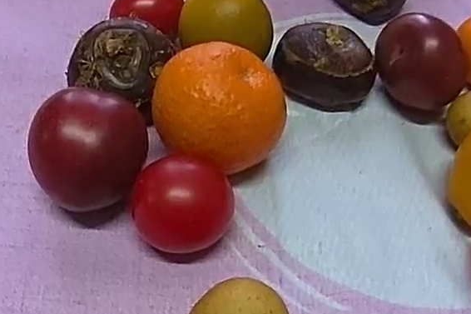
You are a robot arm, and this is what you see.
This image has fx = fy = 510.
A crop window is centered on the cherry tomato at (180, 204). To re-center it on the dark plum at (88, 148), which way should it slide, left or right?
Answer:
left
If you crop this photo from the bottom edge upward, is the dark plum at (88, 148) the last of the two to be cut away, compared with the cherry tomato at (180, 204)?
Answer:
yes
If someone named the wrong side of the cherry tomato at (180, 204) for the dark plum at (88, 148) from the camera's view, which side would the error say: left or right?
Answer:
right
